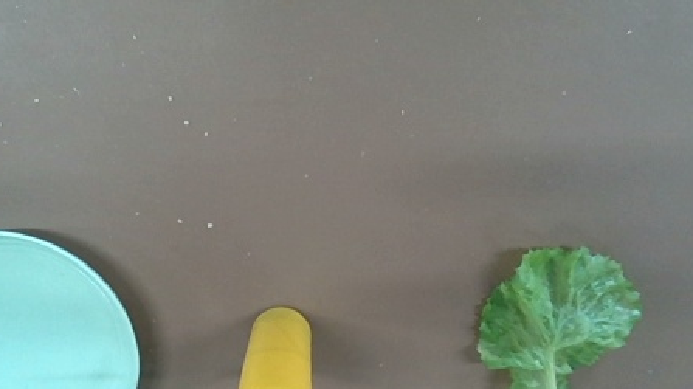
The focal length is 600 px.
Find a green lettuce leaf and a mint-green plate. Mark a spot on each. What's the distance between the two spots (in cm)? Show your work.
Green lettuce leaf: pixel (568, 307), depth ≈ 44.8 cm
Mint-green plate: pixel (13, 346), depth ≈ 48.6 cm
Offset in the image plane ≈ 43.6 cm
Depth offset = 48.6 - 44.8 = 3.8 cm
Straight-line distance = √(offset in the image plane² + depth offset²) = √(43.6² + 3.8²) = 43.8 cm
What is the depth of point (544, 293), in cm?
44.7
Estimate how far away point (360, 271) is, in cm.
46.2
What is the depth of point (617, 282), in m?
0.45
